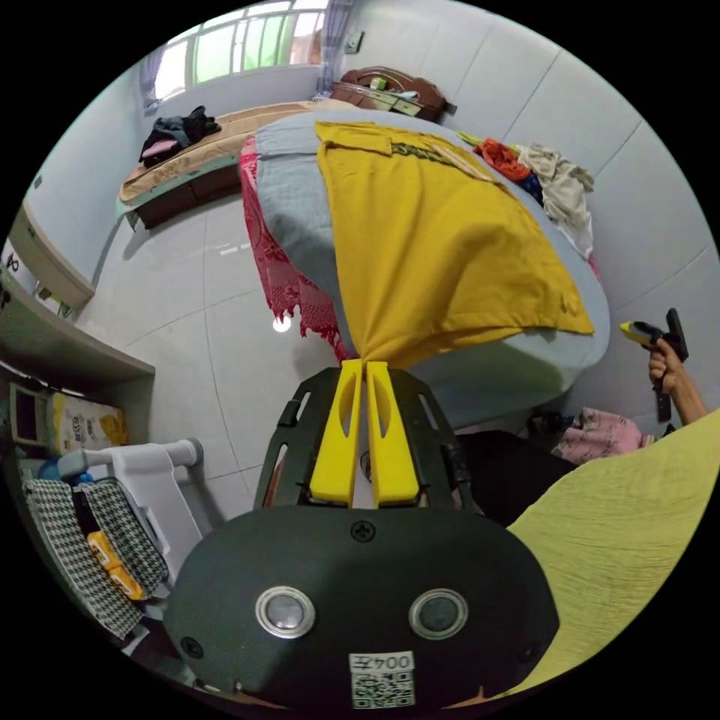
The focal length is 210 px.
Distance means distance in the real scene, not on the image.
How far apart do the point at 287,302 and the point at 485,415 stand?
600 mm

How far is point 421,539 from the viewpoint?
44 millimetres

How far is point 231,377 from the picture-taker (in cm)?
107.8

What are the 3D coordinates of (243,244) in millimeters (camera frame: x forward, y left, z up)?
(1350, 944, 969)

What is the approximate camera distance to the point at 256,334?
117.8 centimetres

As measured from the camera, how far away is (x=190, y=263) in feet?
3.995

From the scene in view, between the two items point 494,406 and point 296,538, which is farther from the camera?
point 494,406

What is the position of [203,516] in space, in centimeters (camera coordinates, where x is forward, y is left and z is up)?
(80.3, 89.9, -83.5)

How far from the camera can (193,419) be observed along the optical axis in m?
0.961

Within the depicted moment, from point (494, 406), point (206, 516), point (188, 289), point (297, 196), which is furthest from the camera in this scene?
point (188, 289)

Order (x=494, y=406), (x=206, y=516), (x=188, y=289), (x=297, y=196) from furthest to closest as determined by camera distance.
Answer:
1. (x=188, y=289)
2. (x=206, y=516)
3. (x=494, y=406)
4. (x=297, y=196)

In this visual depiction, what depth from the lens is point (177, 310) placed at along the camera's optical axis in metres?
1.109

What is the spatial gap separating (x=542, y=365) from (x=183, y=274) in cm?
205.0

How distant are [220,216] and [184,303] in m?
0.986

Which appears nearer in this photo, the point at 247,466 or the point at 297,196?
the point at 297,196

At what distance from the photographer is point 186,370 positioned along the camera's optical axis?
1.026 metres

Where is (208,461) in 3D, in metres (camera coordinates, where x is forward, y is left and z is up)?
(0.914, 0.848, -0.514)

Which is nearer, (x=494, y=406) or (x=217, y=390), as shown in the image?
(x=494, y=406)

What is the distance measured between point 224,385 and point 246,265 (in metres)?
0.883

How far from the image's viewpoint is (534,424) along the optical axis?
1325 mm

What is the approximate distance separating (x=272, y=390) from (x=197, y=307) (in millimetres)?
822

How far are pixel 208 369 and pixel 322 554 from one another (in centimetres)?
136.7

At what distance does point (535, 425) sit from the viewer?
131.7 centimetres
